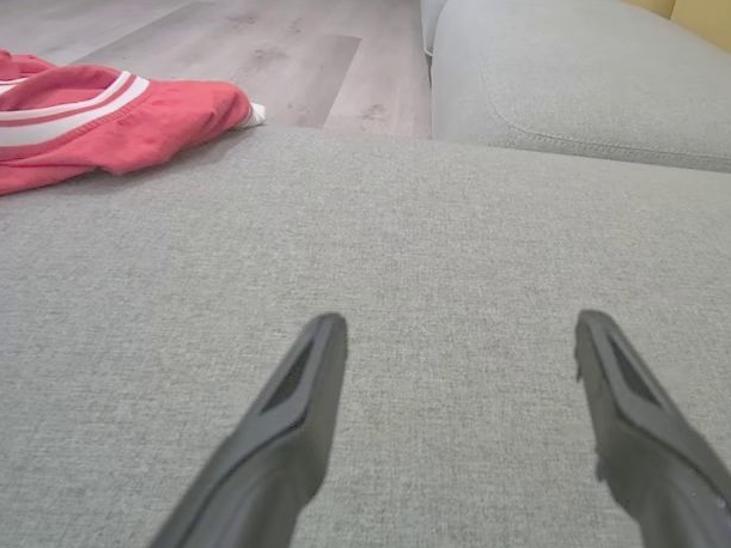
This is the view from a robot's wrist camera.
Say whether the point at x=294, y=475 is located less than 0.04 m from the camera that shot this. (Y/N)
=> N
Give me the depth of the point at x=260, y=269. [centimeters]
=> approx. 27.5 cm
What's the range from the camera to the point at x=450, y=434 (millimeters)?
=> approx. 202 mm
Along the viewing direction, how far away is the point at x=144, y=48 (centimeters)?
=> approx. 192.6 cm
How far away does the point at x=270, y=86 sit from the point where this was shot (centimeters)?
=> approx. 170.3 cm
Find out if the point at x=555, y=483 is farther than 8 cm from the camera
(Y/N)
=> Y
